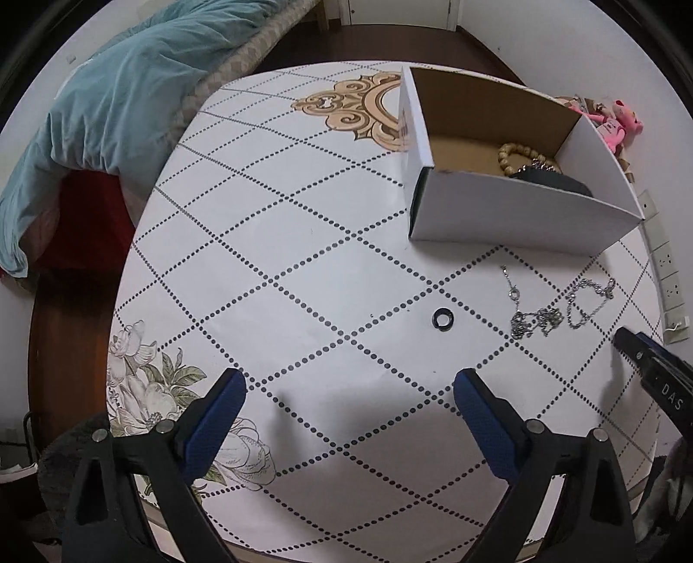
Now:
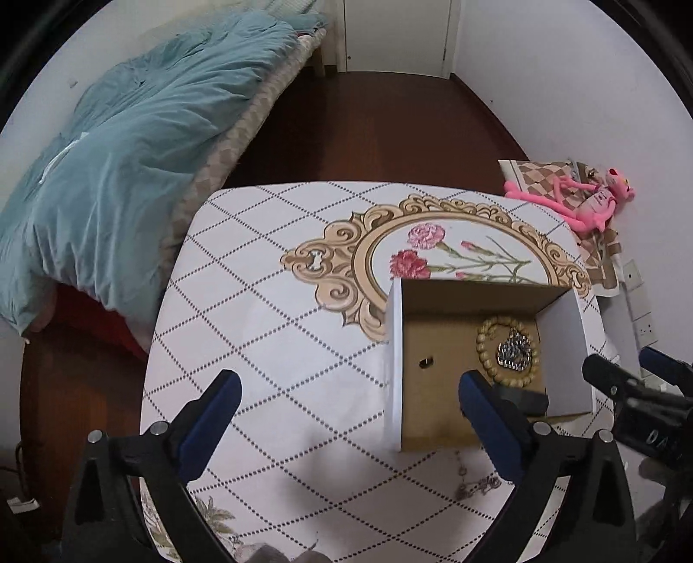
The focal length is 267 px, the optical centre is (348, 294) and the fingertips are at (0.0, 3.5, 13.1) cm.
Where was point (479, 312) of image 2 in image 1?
[497, 138]
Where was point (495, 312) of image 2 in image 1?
[514, 139]
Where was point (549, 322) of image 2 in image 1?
[570, 155]
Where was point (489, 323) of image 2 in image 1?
[509, 146]
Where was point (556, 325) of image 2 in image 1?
[581, 152]
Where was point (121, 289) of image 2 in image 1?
[127, 146]
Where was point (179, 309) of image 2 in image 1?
[184, 160]
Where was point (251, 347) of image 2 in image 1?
[255, 166]
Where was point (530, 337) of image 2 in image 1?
[553, 167]
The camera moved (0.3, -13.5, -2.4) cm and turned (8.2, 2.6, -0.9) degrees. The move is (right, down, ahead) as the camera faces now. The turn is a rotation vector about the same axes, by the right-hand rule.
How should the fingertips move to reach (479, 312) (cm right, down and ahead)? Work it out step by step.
Same point in image 1: (497, 138)
Lens distortion: too large to triangulate
Depth ≈ 23.7 cm
Right of the camera ≈ 12.7 cm
Down from the camera ≈ 1.7 cm
From the fingertips = (right, down, depth) - fingertips = (12.7, 1.7, 23.7) - (0.0, 3.5, 13.1) = (12.7, -1.8, 10.6) cm
Is that point where the fingertips would close? no
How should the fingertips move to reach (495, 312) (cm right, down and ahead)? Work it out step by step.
Same point in image 1: (514, 139)
Lens distortion: too large to triangulate
Depth ≈ 23.5 cm
Right of the camera ≈ 14.6 cm
Down from the camera ≈ 1.8 cm
From the fingertips = (right, down, depth) - fingertips = (14.6, 1.8, 23.5) - (0.0, 3.5, 13.1) = (14.6, -1.7, 10.4) cm
Is that point where the fingertips would close? no
